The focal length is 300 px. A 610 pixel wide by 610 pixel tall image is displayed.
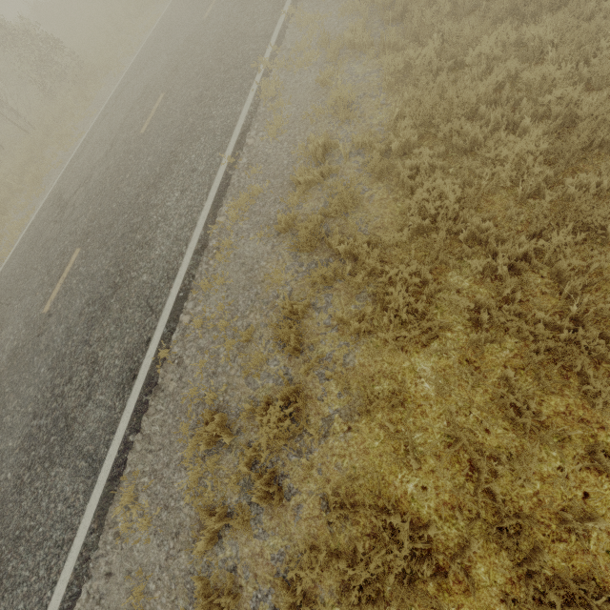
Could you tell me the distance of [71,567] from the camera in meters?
4.45

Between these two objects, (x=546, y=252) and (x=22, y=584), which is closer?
(x=546, y=252)

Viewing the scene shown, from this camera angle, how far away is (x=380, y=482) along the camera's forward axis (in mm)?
3799

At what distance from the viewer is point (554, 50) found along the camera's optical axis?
16.6ft

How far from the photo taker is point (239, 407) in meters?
4.70

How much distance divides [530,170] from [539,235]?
3.13ft

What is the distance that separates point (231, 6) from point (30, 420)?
45.8 feet

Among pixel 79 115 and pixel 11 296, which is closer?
pixel 11 296

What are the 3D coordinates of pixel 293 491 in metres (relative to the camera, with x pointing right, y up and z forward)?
(-0.15, -2.42, 3.97)

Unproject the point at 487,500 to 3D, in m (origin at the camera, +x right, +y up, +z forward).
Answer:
(1.84, -1.98, 3.08)

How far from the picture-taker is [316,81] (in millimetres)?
7434

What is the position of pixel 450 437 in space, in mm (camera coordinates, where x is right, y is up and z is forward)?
(1788, -1624, 3752)

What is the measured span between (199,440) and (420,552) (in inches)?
128

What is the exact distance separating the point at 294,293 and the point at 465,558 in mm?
3910

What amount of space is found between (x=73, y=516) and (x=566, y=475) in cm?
674

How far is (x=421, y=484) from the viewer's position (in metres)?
3.66

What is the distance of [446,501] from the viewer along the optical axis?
351 centimetres

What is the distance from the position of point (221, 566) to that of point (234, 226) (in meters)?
5.62

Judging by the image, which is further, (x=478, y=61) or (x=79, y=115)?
(x=79, y=115)

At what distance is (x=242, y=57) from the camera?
899cm

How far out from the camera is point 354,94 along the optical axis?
19.9 feet

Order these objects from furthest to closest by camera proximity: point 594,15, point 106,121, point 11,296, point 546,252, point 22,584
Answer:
point 106,121 > point 11,296 > point 594,15 > point 22,584 > point 546,252

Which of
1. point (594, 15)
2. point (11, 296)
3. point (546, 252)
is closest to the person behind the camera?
point (546, 252)
